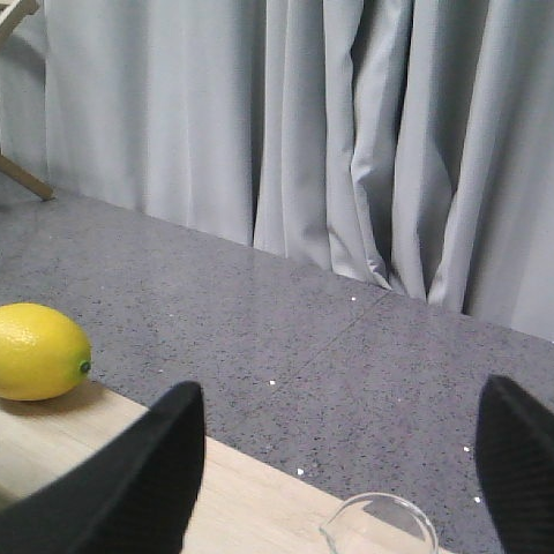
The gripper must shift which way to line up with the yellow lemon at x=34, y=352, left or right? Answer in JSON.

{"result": "left"}

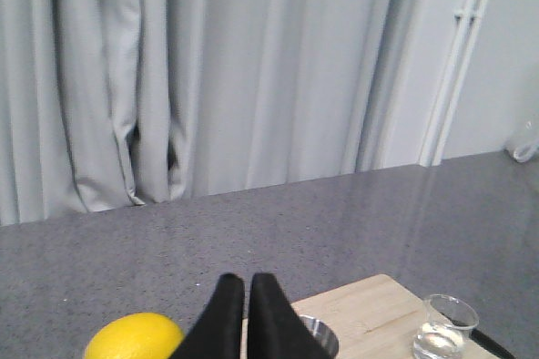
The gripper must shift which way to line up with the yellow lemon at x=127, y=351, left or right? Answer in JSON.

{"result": "left"}

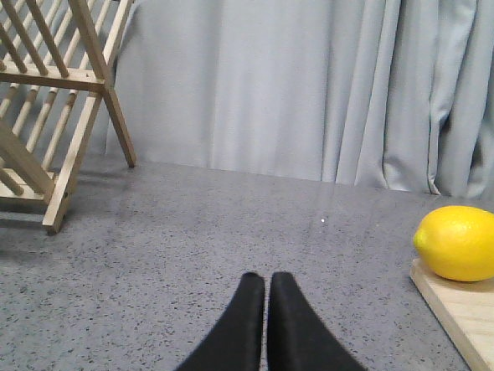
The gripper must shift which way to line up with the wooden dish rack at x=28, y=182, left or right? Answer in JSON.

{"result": "left"}

